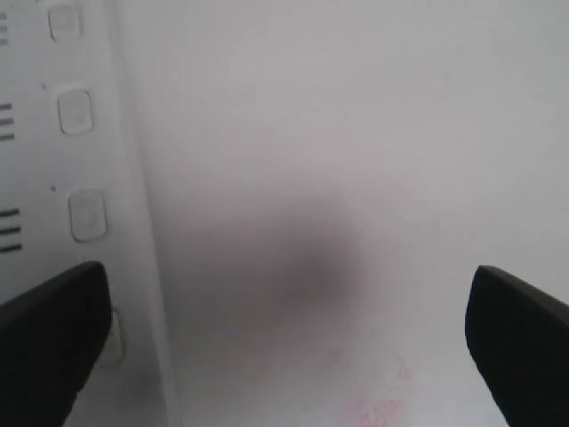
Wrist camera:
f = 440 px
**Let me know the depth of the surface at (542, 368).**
Roughly 9.0 centimetres.

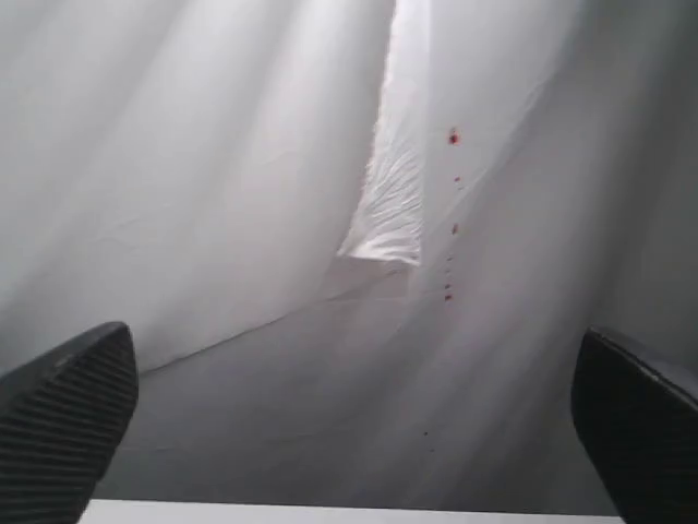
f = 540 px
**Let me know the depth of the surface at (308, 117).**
Roughly 75.0 centimetres.

